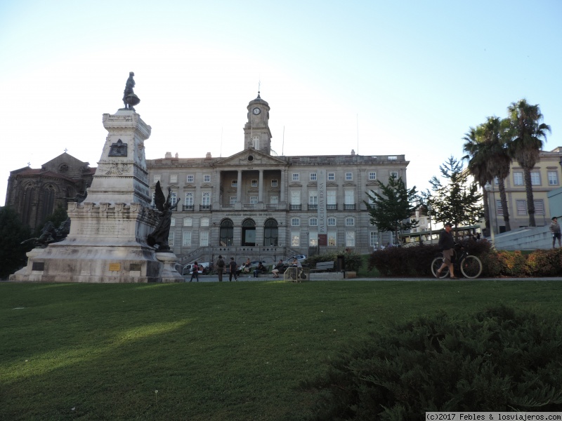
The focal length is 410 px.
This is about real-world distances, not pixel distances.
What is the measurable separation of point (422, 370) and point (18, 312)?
9.78 metres

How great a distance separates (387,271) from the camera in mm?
15961

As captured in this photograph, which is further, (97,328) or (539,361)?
(97,328)

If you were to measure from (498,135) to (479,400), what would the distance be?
37.2 meters

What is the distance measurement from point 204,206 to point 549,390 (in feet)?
196

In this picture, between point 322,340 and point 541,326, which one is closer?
point 541,326

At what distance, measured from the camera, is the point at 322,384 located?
3.24 m

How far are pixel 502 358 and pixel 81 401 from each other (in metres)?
3.73

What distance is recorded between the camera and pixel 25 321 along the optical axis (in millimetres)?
8180

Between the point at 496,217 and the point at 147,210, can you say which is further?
the point at 496,217

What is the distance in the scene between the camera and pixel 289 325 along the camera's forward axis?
21.4ft

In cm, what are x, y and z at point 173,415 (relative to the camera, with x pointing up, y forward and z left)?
(-179, 357, 94)

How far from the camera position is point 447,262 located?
12.4 metres

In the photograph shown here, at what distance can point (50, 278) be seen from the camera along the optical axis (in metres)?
17.5

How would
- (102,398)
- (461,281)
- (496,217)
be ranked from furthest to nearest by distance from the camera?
(496,217) → (461,281) → (102,398)

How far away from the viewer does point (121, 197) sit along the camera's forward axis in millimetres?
19312

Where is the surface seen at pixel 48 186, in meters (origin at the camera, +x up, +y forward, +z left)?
(3.66, 63.59, 36.13)

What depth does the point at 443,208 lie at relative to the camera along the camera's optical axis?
33219mm

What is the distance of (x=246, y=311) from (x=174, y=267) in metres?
12.2

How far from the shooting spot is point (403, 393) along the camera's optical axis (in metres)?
2.34

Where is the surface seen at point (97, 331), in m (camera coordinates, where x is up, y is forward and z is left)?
(-2.05, 6.90, 3.09)

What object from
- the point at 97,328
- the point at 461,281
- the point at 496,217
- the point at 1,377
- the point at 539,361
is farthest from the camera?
the point at 496,217

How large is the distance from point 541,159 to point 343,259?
50278mm
